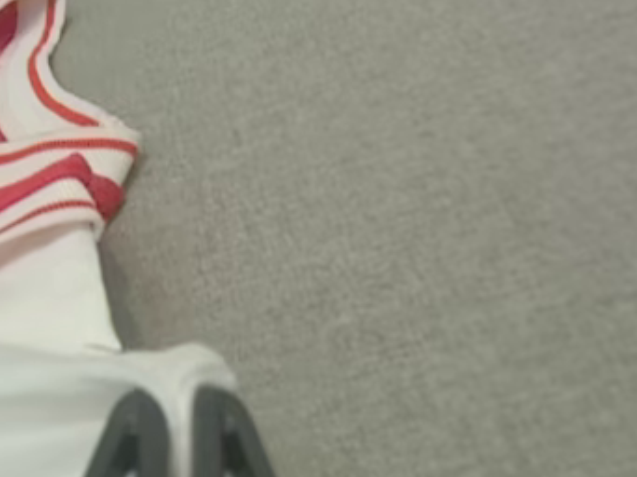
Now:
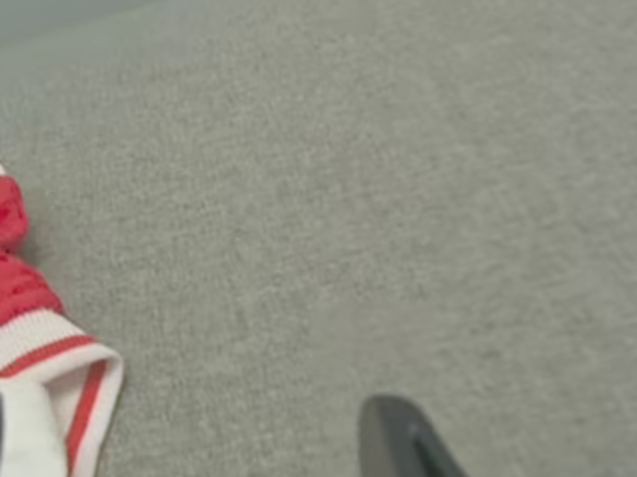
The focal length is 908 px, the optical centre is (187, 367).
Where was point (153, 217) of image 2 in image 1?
[163, 79]
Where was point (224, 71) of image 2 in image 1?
out of view
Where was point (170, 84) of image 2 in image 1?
out of view
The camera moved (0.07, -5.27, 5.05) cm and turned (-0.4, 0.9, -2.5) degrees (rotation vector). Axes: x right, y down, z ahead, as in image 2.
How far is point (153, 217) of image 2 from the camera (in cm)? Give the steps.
In image 1: (163, 79)
Lens distortion: small
Without the rotation = (163, 79) rotated by (0.4, -0.9, 2.5) degrees = (161, 71)
Parallax in y = 71 - 217 = -146 px
Pixels from centre = 71 - 367 = -296 px
Depth = (focal length * move down - pixels from centre * move ahead) / parallax = (908 * (-5.27) - (-296) * 5.05) / (-146) = (-4785.16 - (-1494.8)) / (-146) = -3290.36 / (-146) = 22.5 cm
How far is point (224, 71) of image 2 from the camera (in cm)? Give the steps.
In image 1: out of view, so can't triangulate
Estimated depth ~ 28.0 cm
